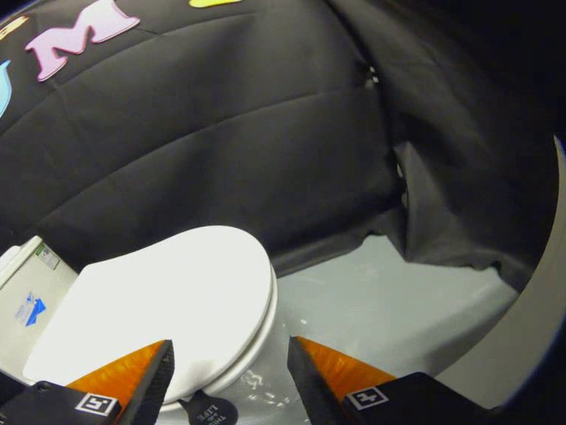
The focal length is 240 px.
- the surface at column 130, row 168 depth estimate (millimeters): 589
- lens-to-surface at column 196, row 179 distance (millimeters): 669
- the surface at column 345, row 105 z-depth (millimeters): 698
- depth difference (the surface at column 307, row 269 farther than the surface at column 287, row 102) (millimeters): 250
